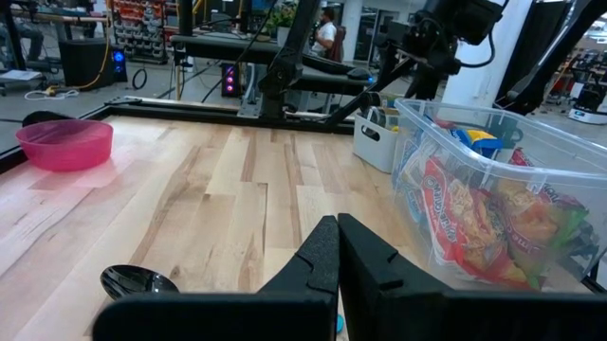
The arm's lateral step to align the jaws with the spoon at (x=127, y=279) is 0.15 meters left.
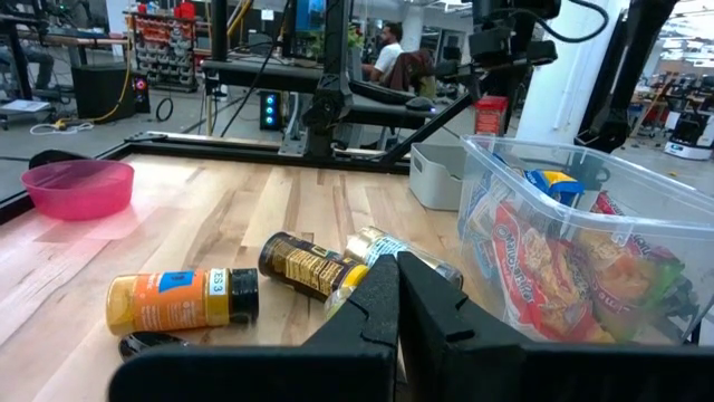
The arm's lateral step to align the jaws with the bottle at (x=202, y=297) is 0.13 meters left.
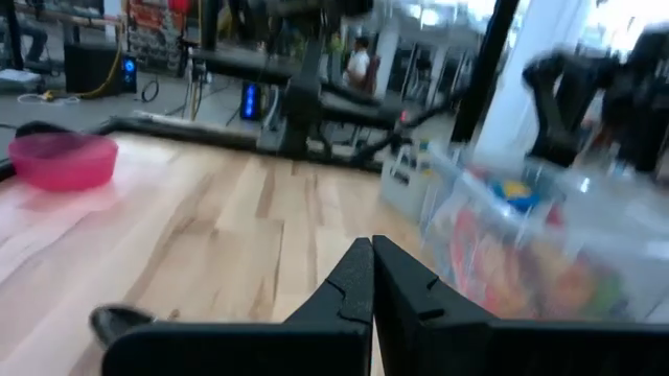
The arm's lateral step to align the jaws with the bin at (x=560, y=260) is 0.17 meters right.
